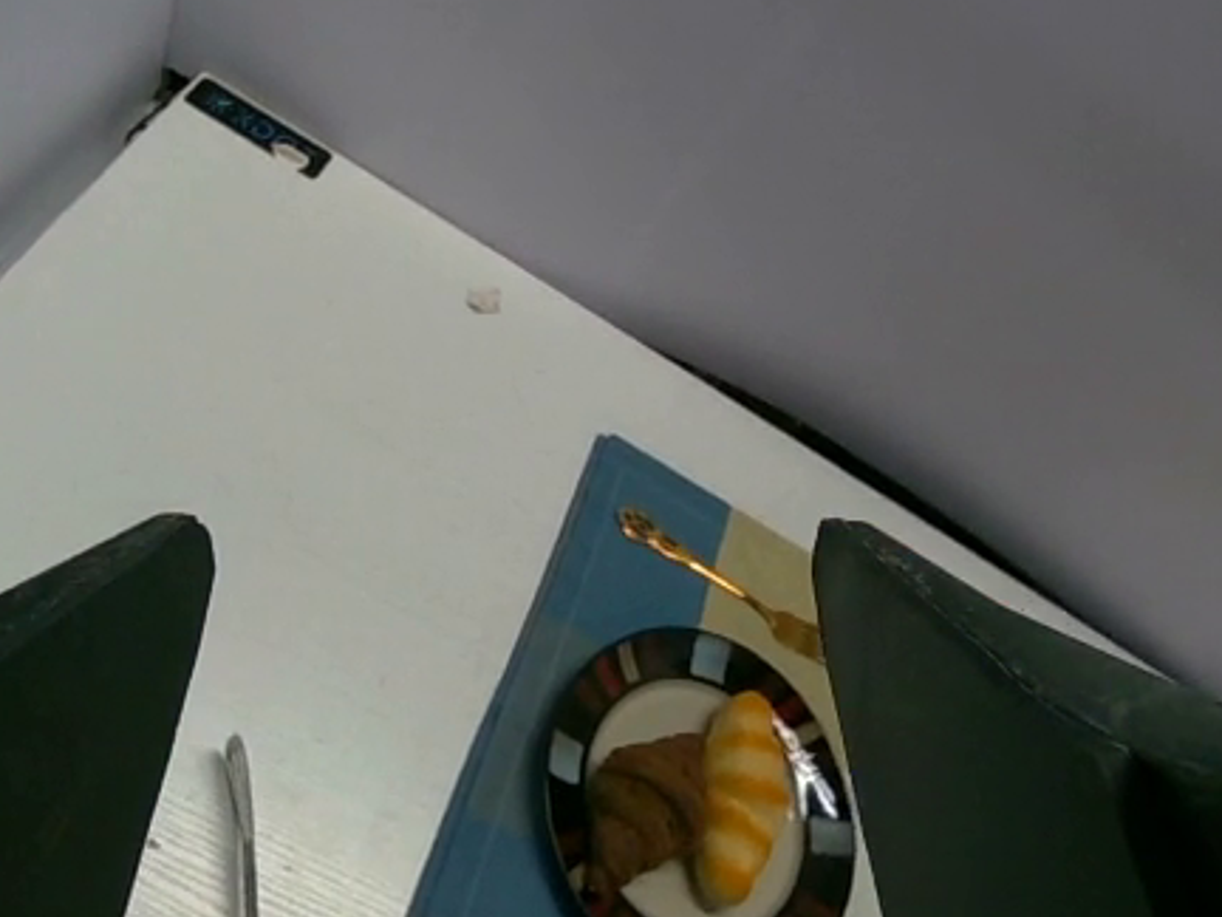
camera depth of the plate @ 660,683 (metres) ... 0.72
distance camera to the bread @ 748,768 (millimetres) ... 682
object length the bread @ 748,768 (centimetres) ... 13
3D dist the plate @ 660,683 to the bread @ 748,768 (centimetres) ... 8
